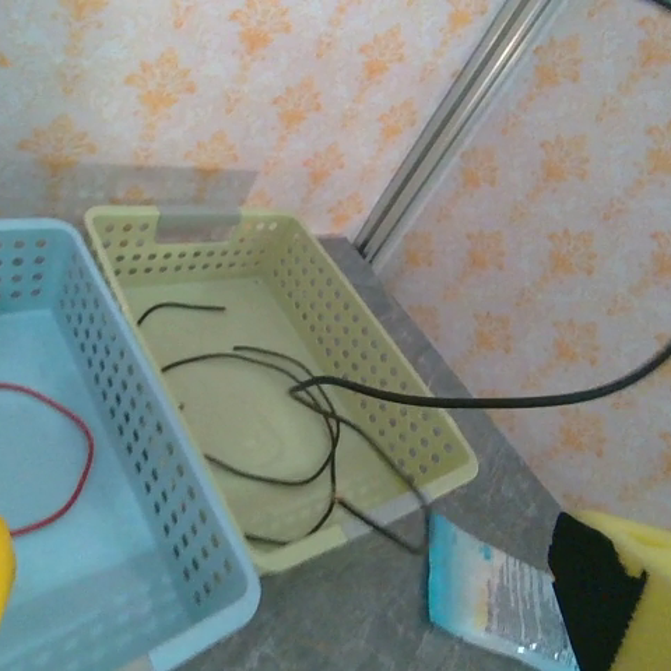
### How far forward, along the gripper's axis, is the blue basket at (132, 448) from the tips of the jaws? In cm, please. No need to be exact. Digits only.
23

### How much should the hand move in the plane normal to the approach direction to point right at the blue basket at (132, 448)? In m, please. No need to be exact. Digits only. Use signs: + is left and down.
[0.10, 0.16]

